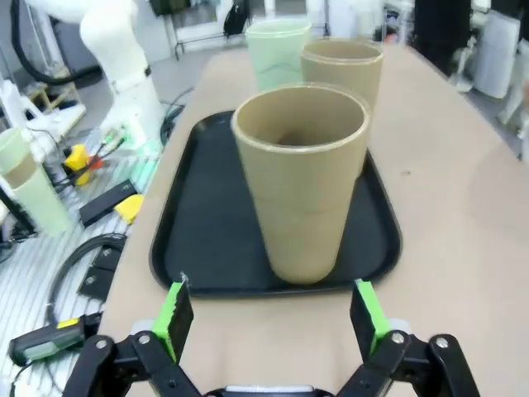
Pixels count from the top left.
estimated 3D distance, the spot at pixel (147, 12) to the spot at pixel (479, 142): 413 centimetres.
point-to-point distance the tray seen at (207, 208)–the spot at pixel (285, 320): 17 centimetres.
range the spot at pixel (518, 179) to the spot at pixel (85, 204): 84 centimetres.
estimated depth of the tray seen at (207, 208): 36 centimetres.
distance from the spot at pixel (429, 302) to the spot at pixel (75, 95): 381 centimetres.
